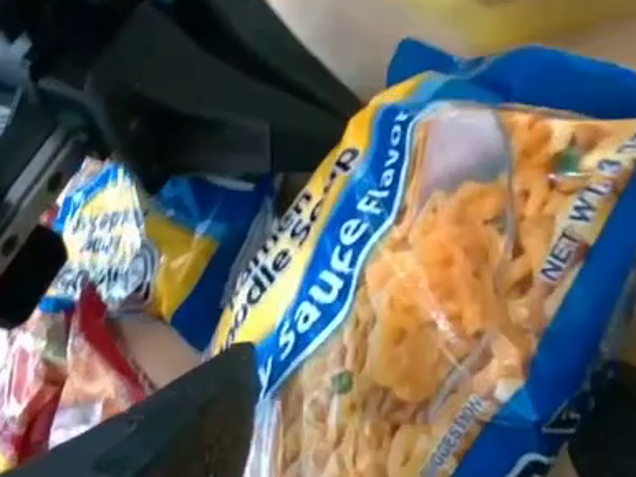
left or right of the gripper, the blue-and-yellow packet seen at (x=534, y=176)?
right
by how far is the blue-and-yellow packet seen at (x=534, y=176) above or below the gripper axis in the wrist cam image
0.040 metres up
